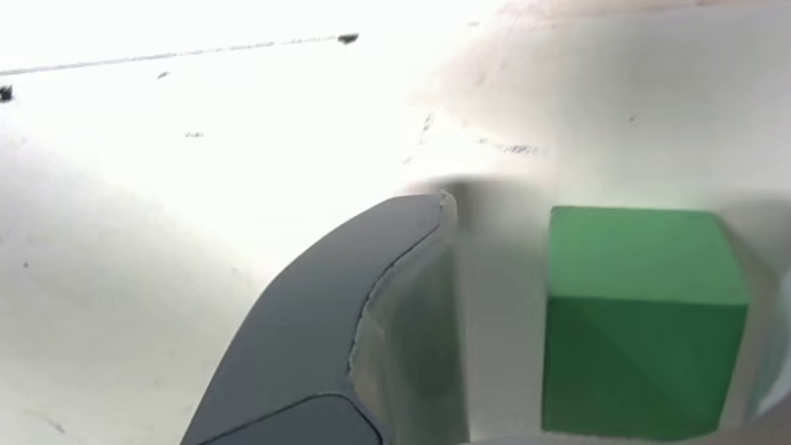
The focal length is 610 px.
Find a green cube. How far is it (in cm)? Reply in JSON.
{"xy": [645, 324], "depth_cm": 11.6}
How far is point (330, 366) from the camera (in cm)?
7.9
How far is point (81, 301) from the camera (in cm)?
20.2
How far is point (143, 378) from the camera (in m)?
0.217
